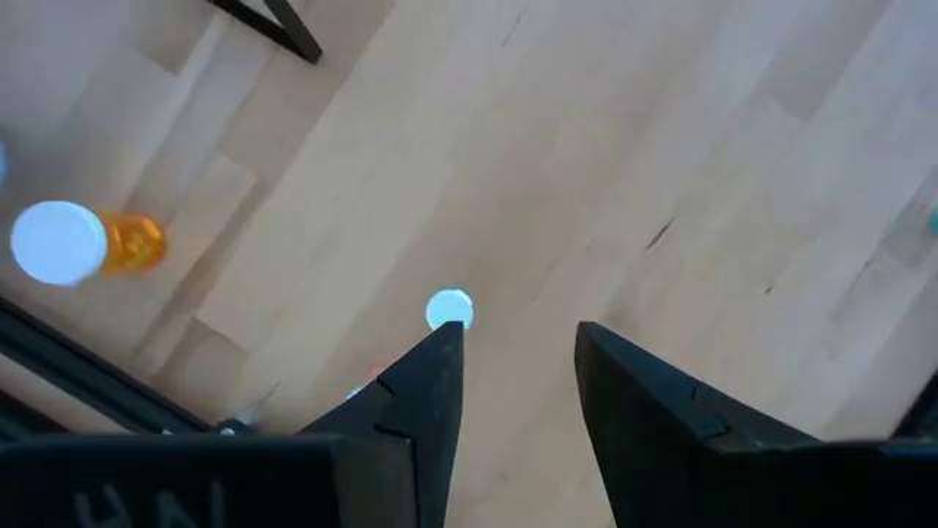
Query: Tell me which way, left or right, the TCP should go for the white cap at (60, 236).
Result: left
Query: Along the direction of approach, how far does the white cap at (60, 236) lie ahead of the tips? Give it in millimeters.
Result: 148 mm
